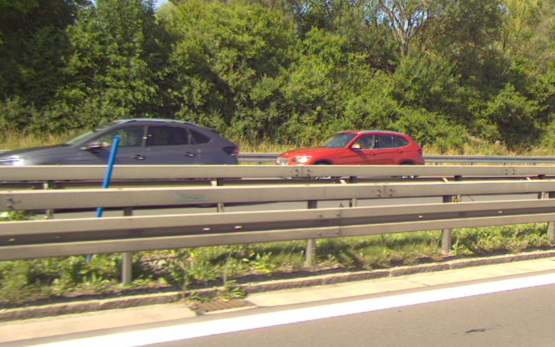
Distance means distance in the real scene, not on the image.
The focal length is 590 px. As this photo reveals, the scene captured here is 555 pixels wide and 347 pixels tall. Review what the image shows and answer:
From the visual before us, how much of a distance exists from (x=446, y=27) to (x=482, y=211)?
2903cm

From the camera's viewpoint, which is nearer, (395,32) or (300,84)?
(300,84)

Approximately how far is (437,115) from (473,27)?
5.62 metres

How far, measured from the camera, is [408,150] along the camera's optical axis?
16.7m

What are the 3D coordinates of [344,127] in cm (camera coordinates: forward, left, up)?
(2756, -320, 209)

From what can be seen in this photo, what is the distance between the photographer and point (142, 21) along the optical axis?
80.3 ft

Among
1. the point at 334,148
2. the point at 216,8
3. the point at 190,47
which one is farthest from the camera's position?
the point at 216,8

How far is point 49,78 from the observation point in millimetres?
23126

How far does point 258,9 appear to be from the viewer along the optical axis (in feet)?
97.6

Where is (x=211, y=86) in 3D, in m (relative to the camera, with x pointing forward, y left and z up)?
(25.52, 2.77, 3.60)

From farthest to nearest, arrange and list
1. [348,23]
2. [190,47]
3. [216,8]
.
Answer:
1. [348,23]
2. [216,8]
3. [190,47]

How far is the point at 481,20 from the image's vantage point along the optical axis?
31.9 metres

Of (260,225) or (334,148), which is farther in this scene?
(334,148)

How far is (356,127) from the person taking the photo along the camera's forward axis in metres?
27.9

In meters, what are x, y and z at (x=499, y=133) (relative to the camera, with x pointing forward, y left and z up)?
(33.37, -13.02, 2.21)

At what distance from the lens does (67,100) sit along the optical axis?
2292 centimetres

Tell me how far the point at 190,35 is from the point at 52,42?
18.1 feet

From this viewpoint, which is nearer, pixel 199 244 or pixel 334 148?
pixel 199 244

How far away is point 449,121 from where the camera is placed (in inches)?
1217

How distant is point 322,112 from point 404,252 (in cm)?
2122

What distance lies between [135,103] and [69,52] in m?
3.00

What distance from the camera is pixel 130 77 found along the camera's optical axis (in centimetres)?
2366

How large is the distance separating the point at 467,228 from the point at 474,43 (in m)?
29.9
